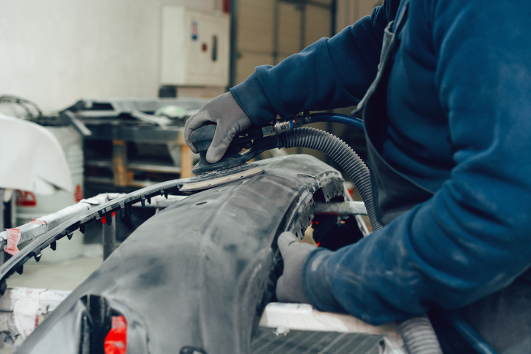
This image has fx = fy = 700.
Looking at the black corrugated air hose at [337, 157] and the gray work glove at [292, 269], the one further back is the black corrugated air hose.
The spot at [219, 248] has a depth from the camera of 4.2 ft.
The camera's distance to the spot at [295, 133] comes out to 5.5 ft.
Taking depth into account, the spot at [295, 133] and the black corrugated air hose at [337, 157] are 0.4 ft apart.
